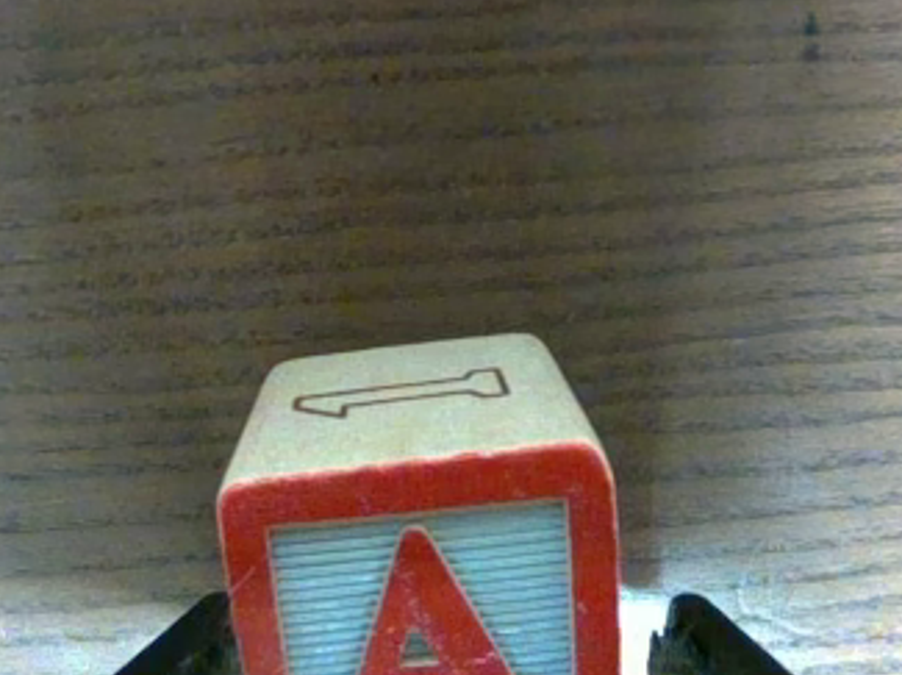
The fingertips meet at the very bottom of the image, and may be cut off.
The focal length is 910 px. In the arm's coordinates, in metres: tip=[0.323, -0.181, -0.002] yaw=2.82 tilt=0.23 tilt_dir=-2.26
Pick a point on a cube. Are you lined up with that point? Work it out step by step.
Cube: at (417, 565)
Spot straight below the gripper: (437, 648)
Offset right in the picture ~ -0.003 m
Offset up in the picture ~ 0.020 m
Picture right, in the arm's axes = (cos(yaw), sin(yaw)) = (cos(2.82), sin(2.82)) = (-0.949, 0.316)
Picture up, in the arm's axes = (-sin(yaw), cos(yaw)) = (-0.316, -0.949)
Move = offset right * picture right + offset up * picture up = -0.003 * (-0.949, 0.316) + 0.020 * (-0.316, -0.949) = (-0.003, -0.020) m
Target = tip + move = (0.323, -0.181) + (-0.003, -0.020) = (0.320, -0.201) m
Length of the move = sqrt((-0.003)**2 + (-0.020)**2) = 0.02022 m
Lined up (within 0.02 m)? 0.02022 >= 0.02, so no
